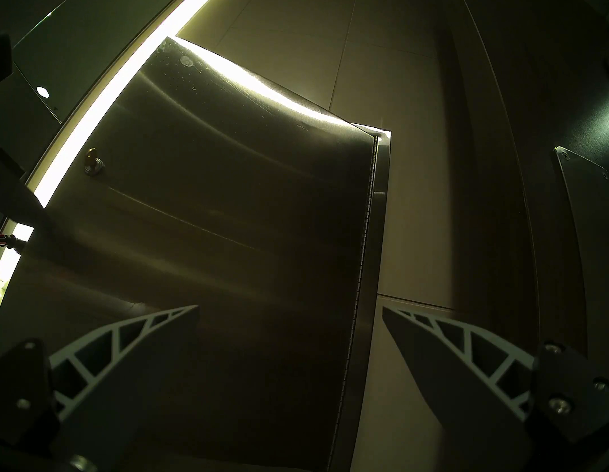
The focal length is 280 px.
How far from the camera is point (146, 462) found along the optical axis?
28.9 centimetres

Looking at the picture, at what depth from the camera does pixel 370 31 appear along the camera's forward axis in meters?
0.66

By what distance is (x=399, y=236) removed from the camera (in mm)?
426

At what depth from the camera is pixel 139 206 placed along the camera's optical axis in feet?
1.42

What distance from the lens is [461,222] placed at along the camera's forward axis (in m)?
0.44

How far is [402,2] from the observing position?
74.8 centimetres

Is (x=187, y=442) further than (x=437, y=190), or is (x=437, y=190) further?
(x=437, y=190)

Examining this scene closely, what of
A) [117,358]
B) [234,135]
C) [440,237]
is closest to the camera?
[117,358]

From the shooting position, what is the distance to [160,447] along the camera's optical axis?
0.30 metres

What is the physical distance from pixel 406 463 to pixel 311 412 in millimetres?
137

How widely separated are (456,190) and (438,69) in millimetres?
347

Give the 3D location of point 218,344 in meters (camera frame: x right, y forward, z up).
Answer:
(-0.113, 0.351, -0.144)

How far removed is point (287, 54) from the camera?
2.000ft

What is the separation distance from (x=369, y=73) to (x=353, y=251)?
429 millimetres

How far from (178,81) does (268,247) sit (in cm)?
44.4

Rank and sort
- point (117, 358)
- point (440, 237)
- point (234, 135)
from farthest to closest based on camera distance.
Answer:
1. point (234, 135)
2. point (440, 237)
3. point (117, 358)

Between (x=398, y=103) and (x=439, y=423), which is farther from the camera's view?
(x=398, y=103)

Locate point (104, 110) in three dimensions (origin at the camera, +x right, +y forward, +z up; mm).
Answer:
(-409, 496, 260)

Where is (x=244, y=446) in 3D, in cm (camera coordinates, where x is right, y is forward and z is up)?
(-7.1, 30.3, -25.6)

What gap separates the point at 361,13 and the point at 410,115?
0.42 meters

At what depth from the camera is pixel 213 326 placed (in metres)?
0.36

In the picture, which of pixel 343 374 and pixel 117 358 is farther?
pixel 343 374

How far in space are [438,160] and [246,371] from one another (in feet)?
1.54
